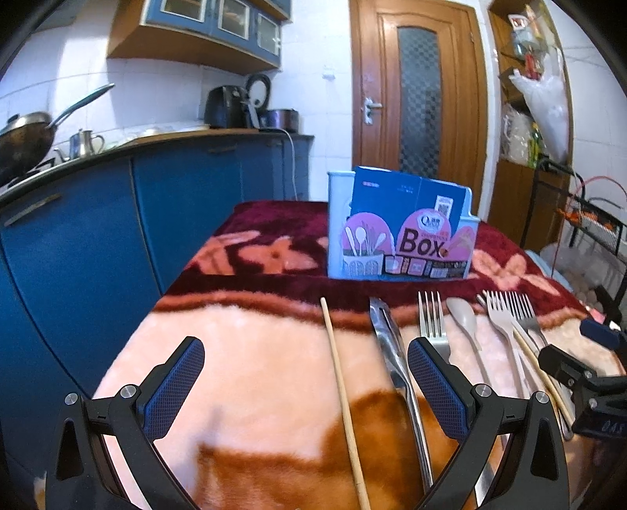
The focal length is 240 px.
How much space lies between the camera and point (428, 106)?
1.067 m

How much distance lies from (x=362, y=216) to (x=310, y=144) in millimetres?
1445

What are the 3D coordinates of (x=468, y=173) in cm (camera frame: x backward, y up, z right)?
(-116.5, 58.3, 98.5)

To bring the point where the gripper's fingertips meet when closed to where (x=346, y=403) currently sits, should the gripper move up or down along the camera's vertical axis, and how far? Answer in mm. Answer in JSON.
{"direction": "down", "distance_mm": 48}

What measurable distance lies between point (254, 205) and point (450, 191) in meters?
0.415

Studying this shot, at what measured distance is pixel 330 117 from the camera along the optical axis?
132.3 cm

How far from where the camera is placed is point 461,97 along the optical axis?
37.29 inches

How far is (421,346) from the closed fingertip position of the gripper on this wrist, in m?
0.062

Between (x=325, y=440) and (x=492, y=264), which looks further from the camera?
(x=492, y=264)

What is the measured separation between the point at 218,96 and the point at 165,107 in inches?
11.34

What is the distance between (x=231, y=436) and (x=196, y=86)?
1.554 meters

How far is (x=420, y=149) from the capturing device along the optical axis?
122.0 cm

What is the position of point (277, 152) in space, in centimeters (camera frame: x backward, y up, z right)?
(-109.9, 57.4, -15.4)

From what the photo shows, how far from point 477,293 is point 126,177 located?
27.89 inches

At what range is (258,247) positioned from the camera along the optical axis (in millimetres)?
325

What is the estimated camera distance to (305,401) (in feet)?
0.444

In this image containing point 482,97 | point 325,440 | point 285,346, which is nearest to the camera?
point 325,440

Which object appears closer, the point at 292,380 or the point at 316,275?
the point at 292,380

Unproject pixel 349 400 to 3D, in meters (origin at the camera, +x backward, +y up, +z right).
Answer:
(-0.135, -0.083, 0.026)

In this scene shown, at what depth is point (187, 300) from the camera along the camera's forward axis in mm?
225

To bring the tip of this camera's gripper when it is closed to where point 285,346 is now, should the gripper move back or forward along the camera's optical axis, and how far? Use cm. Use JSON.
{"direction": "forward", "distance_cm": 4.6}

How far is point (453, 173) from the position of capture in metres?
1.209

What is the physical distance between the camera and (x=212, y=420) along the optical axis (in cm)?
11.9

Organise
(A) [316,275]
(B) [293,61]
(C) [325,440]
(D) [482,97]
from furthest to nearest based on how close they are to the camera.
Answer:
(B) [293,61], (D) [482,97], (A) [316,275], (C) [325,440]

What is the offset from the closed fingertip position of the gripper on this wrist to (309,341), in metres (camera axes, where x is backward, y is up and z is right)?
(-0.051, -0.022, 0.001)

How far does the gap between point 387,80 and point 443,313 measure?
4.892 feet

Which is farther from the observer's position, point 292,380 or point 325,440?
point 292,380
